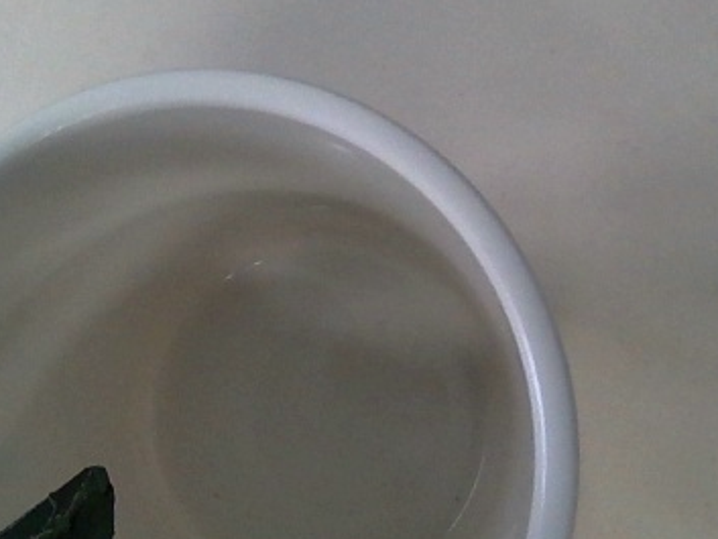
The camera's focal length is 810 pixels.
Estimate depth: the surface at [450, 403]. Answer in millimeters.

177 mm

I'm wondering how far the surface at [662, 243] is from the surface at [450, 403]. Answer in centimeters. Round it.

6 cm

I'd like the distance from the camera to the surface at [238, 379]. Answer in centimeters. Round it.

18 cm

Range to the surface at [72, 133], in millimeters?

106 mm

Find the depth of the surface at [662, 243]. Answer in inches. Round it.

7 in

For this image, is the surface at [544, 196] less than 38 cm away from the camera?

yes

